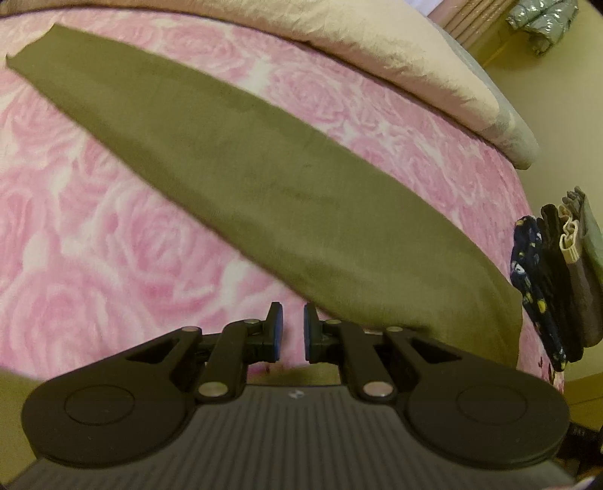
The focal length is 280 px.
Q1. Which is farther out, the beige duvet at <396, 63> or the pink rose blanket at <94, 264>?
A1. I'd go with the beige duvet.

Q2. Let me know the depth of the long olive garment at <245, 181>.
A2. About 9.2 inches.

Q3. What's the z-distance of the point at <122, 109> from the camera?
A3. 8.2 inches.

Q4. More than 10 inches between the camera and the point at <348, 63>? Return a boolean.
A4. true

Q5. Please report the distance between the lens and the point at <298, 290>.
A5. 8.3 inches or so.

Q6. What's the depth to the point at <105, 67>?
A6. About 8.6 inches.

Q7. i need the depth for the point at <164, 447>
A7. I'd estimate 1.6 inches.

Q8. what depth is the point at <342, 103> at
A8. Roughly 13.7 inches from the viewpoint.

